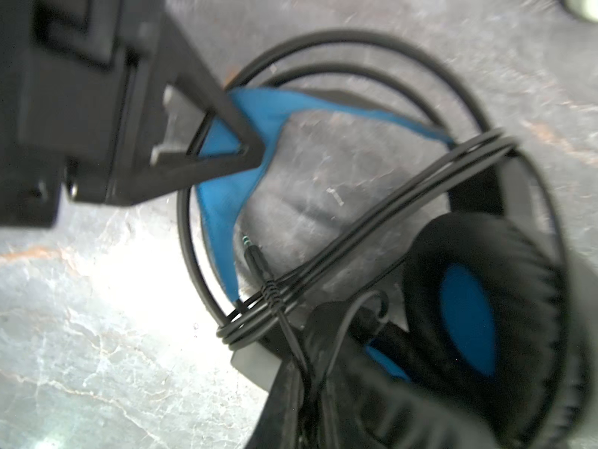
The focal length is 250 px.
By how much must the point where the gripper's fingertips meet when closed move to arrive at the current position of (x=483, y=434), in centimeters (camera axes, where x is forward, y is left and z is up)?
(0.1, -7.0, -2.7)

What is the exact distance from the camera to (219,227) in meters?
0.138

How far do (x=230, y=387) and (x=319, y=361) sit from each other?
4.84 inches

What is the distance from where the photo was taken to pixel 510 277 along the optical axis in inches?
3.91

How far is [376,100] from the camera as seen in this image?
0.585ft

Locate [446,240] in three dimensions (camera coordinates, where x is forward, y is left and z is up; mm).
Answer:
(133, -80, -8)

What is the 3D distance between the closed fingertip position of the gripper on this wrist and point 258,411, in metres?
0.121

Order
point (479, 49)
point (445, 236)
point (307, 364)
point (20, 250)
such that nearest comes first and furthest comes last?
point (307, 364) → point (445, 236) → point (20, 250) → point (479, 49)

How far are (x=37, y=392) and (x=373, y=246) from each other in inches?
9.49

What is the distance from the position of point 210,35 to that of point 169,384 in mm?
221

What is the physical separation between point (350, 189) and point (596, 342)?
132mm

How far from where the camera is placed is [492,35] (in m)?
0.183

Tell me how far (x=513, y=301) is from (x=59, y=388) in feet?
0.862

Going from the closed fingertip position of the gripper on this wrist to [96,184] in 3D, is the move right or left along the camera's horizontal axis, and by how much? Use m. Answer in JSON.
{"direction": "left", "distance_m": 0.070}

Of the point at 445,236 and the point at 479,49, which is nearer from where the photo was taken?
the point at 445,236

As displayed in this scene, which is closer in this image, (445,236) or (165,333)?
(445,236)

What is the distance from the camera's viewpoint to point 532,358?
90 mm

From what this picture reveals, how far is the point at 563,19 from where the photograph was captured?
18.8cm

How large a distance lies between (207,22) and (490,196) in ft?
0.643

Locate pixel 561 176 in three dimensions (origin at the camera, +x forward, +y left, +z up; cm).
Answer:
(19.7, -21.6, 3.7)

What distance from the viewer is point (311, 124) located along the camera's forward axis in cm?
17.4

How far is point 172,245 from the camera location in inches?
6.71

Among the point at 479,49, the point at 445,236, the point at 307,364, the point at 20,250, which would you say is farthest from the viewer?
the point at 479,49

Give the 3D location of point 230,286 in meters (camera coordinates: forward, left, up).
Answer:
(0.140, 0.037, -0.032)

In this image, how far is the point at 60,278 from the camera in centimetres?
16.5

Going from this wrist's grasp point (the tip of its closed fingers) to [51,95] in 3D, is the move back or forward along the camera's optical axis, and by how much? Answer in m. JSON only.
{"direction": "back", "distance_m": 0.039}
